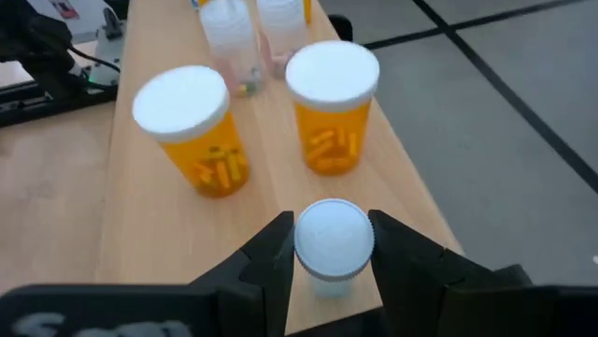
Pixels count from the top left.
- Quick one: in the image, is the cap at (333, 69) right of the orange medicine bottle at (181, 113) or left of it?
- Right.
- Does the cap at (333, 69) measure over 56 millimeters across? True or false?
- False.
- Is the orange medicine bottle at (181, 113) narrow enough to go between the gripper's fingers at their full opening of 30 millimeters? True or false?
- False.
